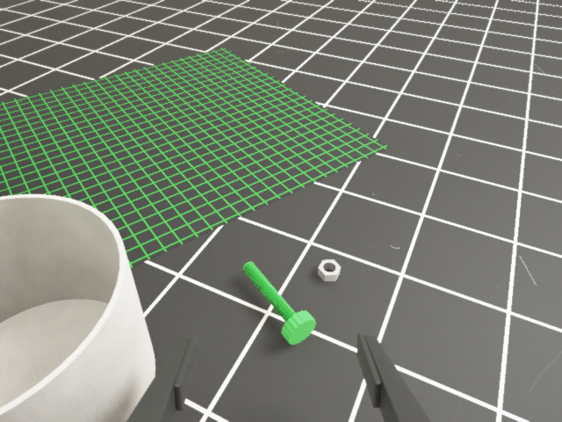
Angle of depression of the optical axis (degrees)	42
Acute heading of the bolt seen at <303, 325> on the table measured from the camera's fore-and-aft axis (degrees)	35
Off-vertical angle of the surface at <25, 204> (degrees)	2
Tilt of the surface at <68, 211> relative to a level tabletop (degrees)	88
